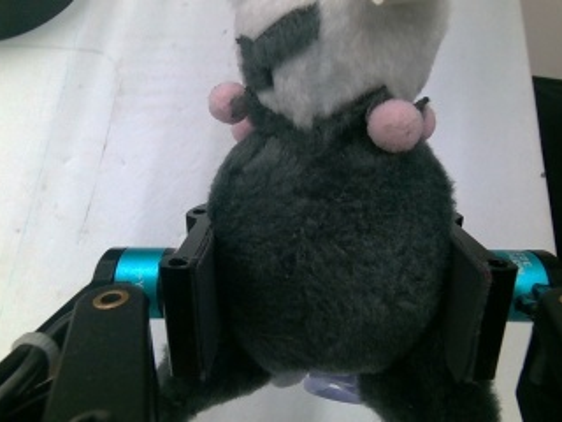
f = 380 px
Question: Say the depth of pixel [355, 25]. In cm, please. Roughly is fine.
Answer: 6 cm from the camera.

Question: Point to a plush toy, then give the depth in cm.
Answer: [329, 238], 7 cm

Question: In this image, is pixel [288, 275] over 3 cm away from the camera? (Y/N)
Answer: Y

